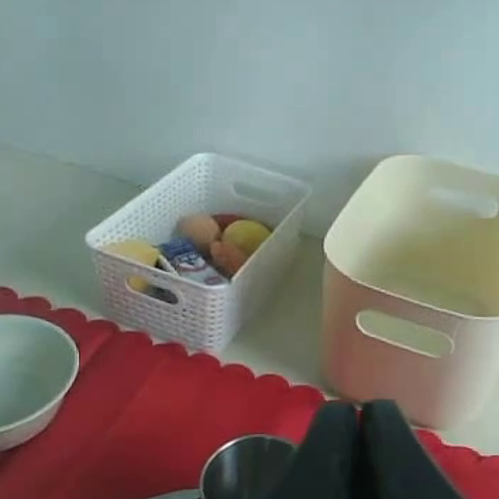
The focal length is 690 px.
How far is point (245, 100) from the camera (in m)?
0.770
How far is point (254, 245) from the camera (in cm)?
72.1
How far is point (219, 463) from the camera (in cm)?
47.3
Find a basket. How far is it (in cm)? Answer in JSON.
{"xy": [202, 317], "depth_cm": 62.8}
